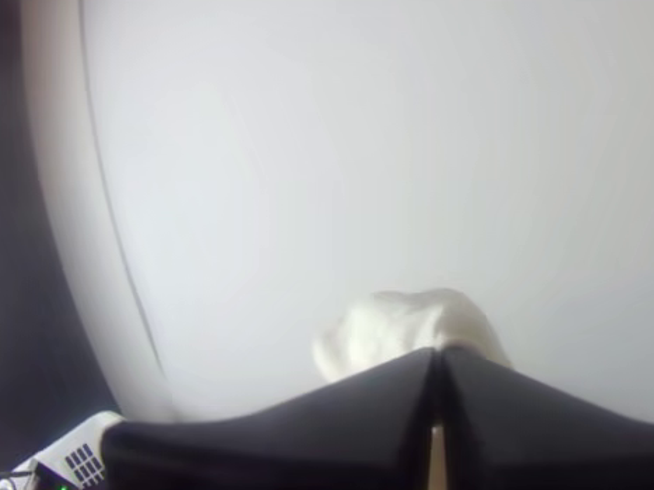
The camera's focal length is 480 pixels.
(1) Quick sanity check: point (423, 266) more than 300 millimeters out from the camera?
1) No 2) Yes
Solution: 2
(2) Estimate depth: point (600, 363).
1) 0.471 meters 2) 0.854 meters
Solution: 1
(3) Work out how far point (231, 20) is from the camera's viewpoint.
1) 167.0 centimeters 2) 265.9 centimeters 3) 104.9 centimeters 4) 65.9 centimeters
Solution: 4
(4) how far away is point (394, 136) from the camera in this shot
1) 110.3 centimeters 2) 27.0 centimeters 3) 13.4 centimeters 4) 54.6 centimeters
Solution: 4
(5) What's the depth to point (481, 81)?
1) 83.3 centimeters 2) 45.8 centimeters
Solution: 2
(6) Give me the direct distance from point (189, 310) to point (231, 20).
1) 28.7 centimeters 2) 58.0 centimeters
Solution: 2
